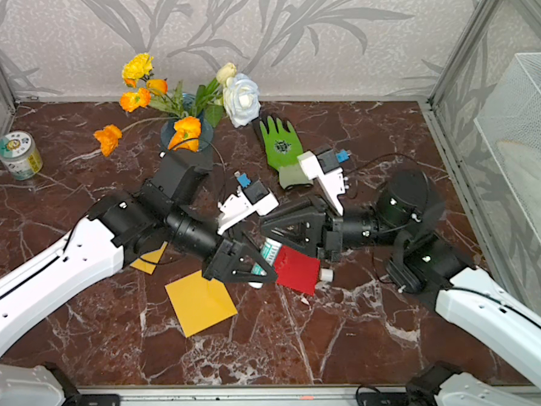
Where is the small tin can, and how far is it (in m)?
(17, 149), 1.015 m
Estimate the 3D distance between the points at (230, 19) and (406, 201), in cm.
68.4
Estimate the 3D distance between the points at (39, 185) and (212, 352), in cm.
55.8
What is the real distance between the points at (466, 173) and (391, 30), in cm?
41.1
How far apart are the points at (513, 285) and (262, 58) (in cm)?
76.1
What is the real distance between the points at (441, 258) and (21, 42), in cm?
102.5
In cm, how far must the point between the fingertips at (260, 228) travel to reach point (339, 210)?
11.1
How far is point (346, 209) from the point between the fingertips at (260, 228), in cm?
11.9
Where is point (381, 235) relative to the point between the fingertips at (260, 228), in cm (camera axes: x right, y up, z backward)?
15.9, -0.5, 2.6
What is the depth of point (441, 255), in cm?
57.0
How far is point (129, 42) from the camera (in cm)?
113.2
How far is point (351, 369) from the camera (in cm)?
80.9
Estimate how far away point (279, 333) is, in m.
0.85
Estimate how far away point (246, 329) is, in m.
0.85
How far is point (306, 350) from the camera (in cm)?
82.3
